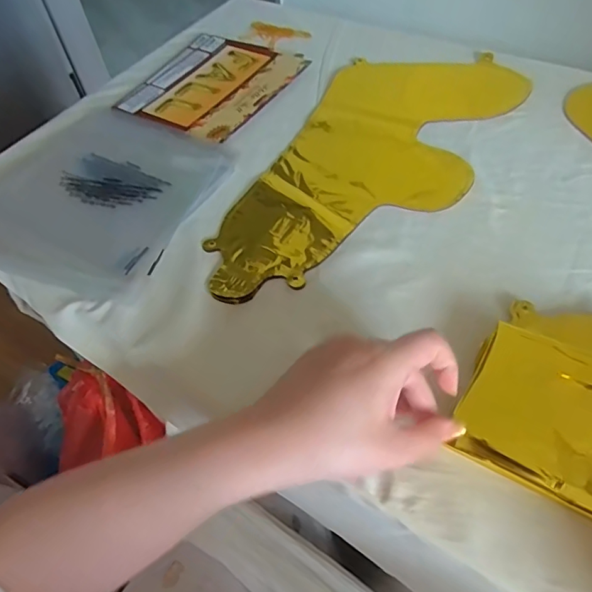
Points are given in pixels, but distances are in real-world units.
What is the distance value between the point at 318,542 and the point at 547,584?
1.224 feet

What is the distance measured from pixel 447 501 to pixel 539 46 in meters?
0.76

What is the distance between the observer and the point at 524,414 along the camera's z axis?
0.33m

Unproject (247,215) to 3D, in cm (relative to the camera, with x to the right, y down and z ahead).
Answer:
(-4.8, -7.9, 49.1)

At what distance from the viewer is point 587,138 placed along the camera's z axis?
51.1 cm

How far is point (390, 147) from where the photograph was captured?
528mm

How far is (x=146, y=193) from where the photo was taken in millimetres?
497

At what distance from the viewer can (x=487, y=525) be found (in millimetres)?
302

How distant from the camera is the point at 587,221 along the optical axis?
0.45m

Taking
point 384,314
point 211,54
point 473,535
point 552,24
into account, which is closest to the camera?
point 473,535

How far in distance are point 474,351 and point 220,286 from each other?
0.21m

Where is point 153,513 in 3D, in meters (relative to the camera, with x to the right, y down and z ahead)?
(-0.087, 0.133, 0.306)

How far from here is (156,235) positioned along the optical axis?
1.495 feet

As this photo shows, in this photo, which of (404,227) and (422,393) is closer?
(422,393)

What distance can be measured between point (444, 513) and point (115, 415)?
39.9cm

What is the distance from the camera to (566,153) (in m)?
0.50

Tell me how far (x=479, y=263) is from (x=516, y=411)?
0.14 m

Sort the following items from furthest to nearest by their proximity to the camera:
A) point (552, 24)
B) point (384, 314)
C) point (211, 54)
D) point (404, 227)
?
point (552, 24) > point (211, 54) > point (404, 227) > point (384, 314)

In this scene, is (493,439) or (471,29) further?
(471,29)

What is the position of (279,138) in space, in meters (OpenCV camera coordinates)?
(-0.018, -0.176, 0.558)

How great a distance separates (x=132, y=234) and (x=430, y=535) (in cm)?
34.6

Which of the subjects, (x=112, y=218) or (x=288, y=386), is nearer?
(x=288, y=386)

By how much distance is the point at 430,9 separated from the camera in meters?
0.83
